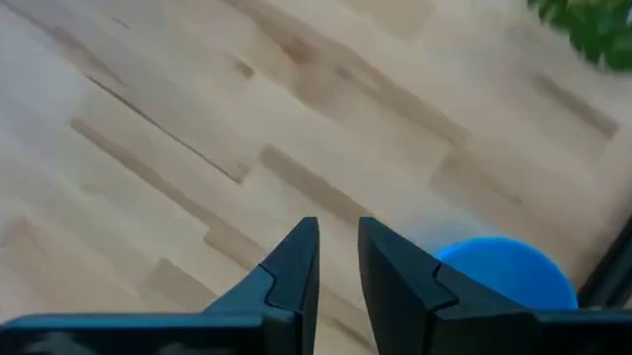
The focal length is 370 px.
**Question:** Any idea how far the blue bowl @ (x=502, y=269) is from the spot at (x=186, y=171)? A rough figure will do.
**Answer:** 10 inches

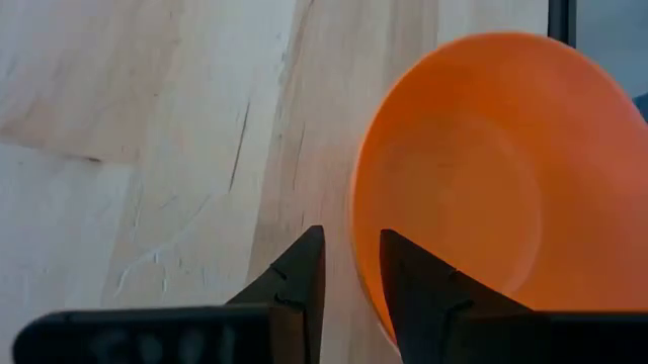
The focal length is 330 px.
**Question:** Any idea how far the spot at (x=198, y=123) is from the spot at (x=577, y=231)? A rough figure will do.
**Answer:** 6 inches

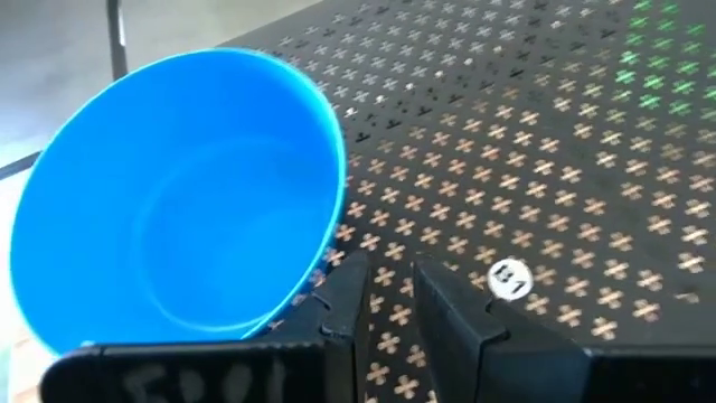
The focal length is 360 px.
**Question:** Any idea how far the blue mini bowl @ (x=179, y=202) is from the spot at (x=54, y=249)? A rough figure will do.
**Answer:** 2 inches

